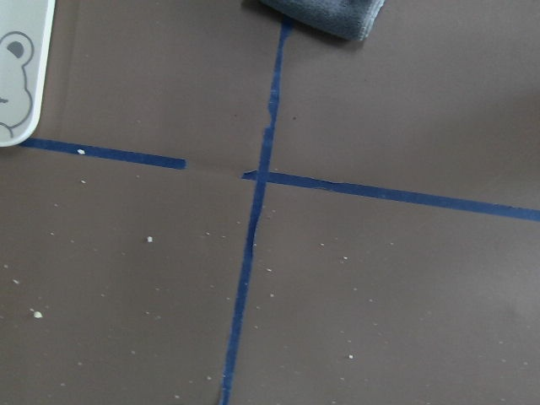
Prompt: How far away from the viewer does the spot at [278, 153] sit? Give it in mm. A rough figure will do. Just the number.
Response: 361

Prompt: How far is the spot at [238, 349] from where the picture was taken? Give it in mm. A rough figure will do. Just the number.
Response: 360

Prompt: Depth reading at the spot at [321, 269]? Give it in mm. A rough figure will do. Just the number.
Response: 359

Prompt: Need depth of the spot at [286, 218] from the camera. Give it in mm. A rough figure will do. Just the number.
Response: 360

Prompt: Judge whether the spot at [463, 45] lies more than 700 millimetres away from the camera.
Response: No.

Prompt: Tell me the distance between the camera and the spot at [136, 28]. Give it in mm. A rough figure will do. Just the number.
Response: 367

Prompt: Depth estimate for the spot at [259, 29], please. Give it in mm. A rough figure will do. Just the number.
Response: 363

